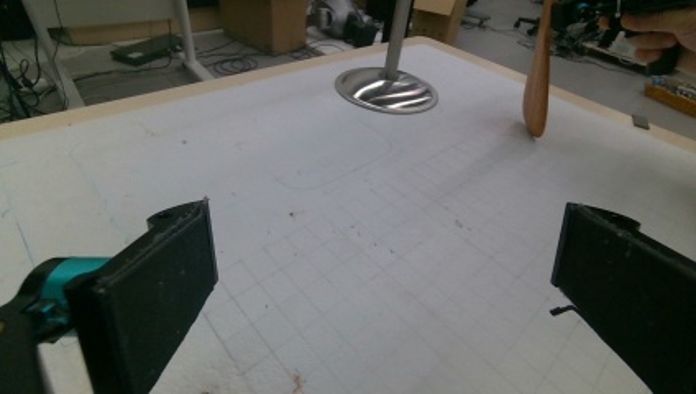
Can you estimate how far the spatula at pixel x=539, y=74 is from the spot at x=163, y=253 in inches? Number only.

17.8

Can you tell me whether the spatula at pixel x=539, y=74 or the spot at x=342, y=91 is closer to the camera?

spatula at pixel x=539, y=74

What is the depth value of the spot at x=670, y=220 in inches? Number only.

14.0

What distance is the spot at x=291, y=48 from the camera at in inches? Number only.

92.4

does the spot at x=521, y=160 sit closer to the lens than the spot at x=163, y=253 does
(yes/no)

no

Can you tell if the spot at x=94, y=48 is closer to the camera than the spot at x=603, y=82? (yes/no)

yes

